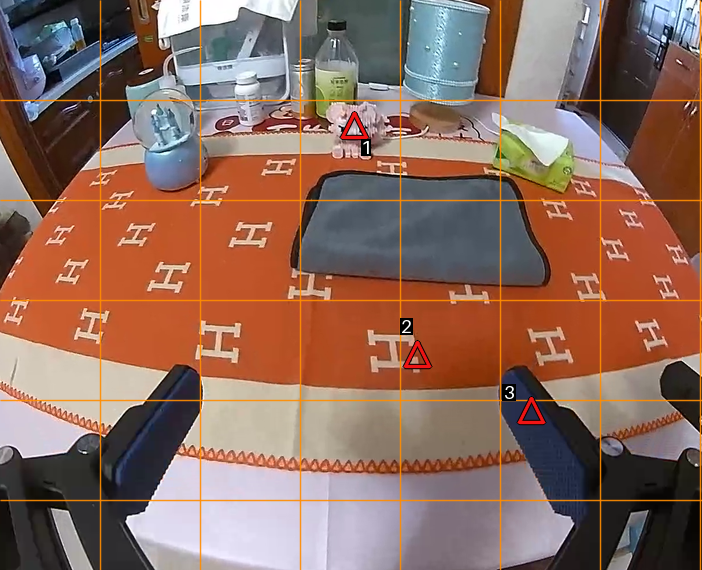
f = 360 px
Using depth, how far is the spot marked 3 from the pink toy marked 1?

About 490 mm apart.

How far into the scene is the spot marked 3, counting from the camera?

Around 91 mm.

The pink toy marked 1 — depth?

Roughly 494 mm from the viewpoint.

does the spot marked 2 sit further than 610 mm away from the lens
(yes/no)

No.

